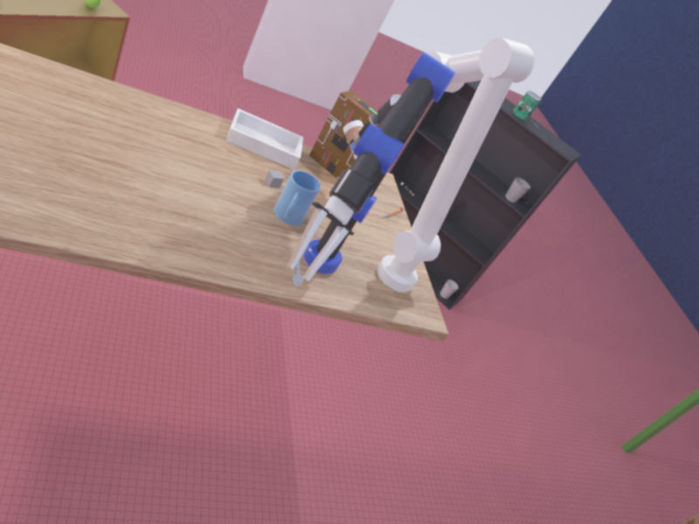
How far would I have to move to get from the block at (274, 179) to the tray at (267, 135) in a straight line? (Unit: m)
0.25 metres
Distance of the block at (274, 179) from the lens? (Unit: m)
1.54 metres
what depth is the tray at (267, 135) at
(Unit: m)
1.74 metres
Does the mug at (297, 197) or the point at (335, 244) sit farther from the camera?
The mug at (297, 197)
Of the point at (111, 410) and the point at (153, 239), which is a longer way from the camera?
The point at (111, 410)
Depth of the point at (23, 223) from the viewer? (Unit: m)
1.11 metres
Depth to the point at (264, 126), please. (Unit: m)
1.72 metres
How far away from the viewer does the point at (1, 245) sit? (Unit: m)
1.08 metres
